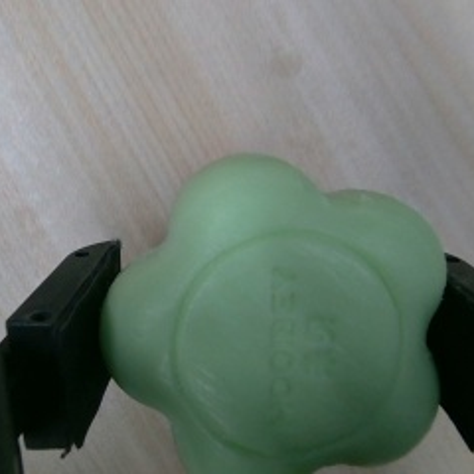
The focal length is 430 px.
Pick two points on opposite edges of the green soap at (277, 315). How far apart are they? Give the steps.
True size ~ 5.6 cm
Edge pixels: (103, 315), (431, 315)
Size in pixels = 431 - 103 = 328 px
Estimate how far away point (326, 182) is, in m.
0.123
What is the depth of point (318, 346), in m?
0.066
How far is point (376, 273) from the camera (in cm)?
6.6
